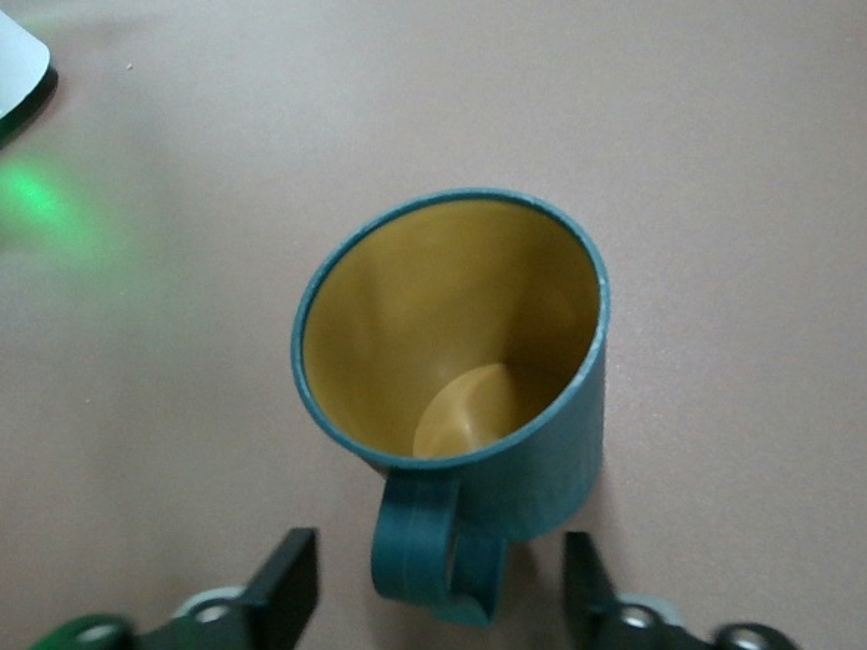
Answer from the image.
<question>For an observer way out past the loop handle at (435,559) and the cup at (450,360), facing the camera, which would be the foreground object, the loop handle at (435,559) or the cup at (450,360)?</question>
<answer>the cup</answer>
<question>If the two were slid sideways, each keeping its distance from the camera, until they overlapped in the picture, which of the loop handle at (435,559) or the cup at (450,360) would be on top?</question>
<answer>the loop handle</answer>
